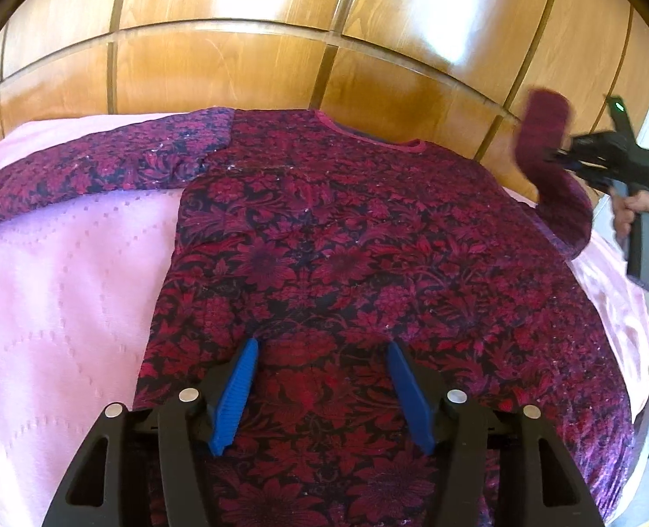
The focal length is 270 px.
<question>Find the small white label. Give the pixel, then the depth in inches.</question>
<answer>Not visible.</answer>
<question>Check whether the distance from the camera to the spot at (232, 119) is below 20 inches. Write 1 for yes and 0 for no.</question>
<answer>1</answer>
